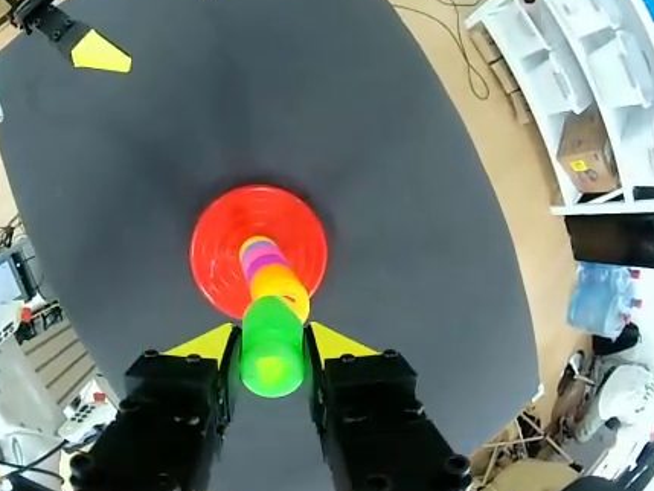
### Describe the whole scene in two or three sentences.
A black gripper with yellow tips is holding a green object over a dark tabletop, in line with a colorful stack and a round red piece. Part of another yellow-tipped gripper shows at the upper left. Around the table are a light-colored floor, white shelves with a cardboard box, and assorted equipment and cables.

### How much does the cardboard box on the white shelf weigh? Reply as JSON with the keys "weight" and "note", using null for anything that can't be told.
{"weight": null, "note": "The weight of the cardboard box can't be told from the photo."}

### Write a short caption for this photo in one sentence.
A robot gripper with yellow fingertips holds a green object above a round red base on a dark table.

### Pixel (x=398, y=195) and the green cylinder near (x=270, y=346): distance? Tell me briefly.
37.2 centimeters or so.

